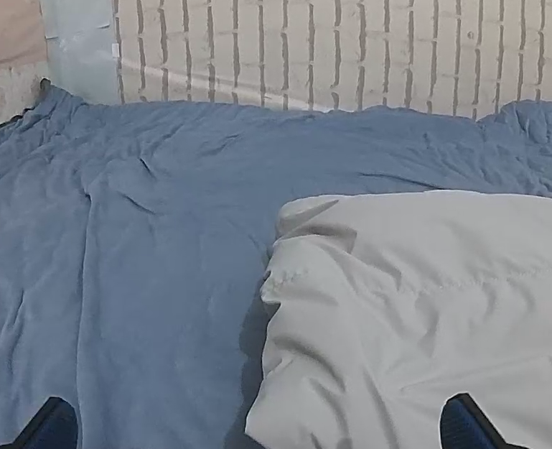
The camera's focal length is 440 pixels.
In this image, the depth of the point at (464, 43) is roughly 725 millimetres.
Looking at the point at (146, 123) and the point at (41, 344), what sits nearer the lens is the point at (41, 344).
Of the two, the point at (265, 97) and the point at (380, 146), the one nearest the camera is the point at (380, 146).
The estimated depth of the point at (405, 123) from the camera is 659 millimetres.
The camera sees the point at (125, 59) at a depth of 724 millimetres.
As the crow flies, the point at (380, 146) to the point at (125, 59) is 469 millimetres.
